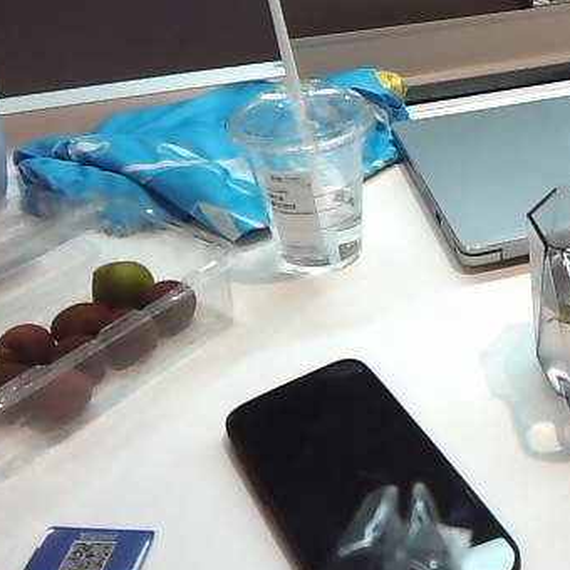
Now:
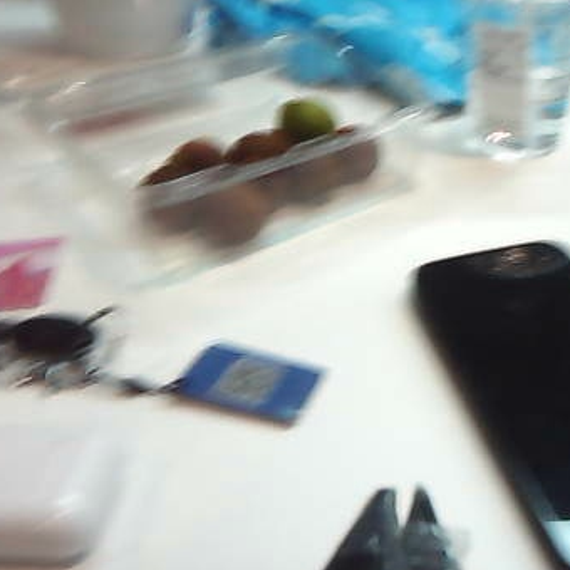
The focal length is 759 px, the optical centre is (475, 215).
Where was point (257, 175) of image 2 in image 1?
[73, 364]
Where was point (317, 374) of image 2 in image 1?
[146, 538]
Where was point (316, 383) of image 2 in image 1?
[145, 546]
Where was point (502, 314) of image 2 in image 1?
[307, 438]
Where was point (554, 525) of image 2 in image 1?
out of view
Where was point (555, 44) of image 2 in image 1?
[337, 175]
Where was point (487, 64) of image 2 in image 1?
[276, 203]
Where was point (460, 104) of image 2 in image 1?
[268, 230]
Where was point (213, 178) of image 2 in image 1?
[32, 378]
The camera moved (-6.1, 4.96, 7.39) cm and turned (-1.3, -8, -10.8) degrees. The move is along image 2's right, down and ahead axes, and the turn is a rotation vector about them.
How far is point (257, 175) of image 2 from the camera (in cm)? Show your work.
In image 1: (73, 364)
Lens distortion: small
Corrected for the turn = (73, 364) rotated by (1.3, 8, 10.8) degrees = (183, 274)
Disparity in y = 274 - 175 = 99 px
Pixels from centre = 274 - 215 = 59 px
Depth = (focal length * move down - pixels from centre * move ahead) / disparity = (759 * 4.96 - 59 * 7.39) / 99 = (3764.64 - 436.01) / 99 = 3328.63 / 99 = 33.6 cm
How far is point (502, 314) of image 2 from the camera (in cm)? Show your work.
In image 1: (307, 438)
Lens distortion: small
Corrected for the turn = (307, 438) rotated by (1.3, 8, 10.8) degrees = (380, 390)
Disparity in x = 380 - 502 = -122 px
Pixels from centre = 380 - 475 = -95 px
Depth = (focal length * move right - pixels from centre * move ahead) / disparity = (759 * (-6.1) - (-95) * 7.39) / (-122) = (-4629.9 - (-702.05)) / (-122) = -3927.85 / (-122) = 32.2 cm
